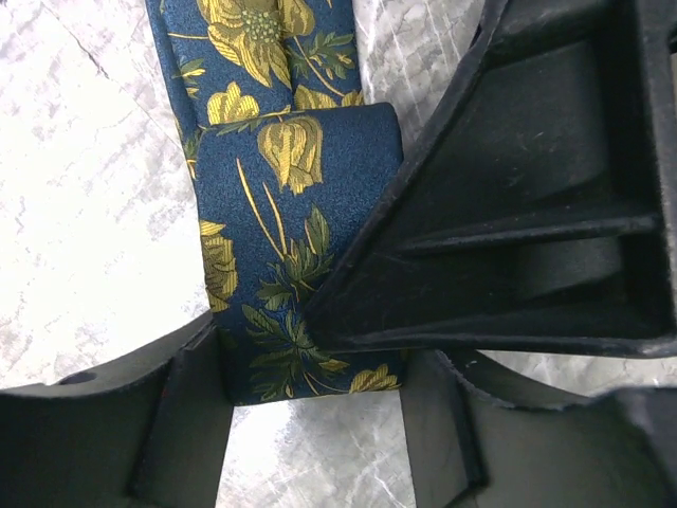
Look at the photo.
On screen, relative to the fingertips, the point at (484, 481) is lower.
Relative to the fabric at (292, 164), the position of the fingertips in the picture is lower.
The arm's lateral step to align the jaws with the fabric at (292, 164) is 0.5 centimetres to the left.
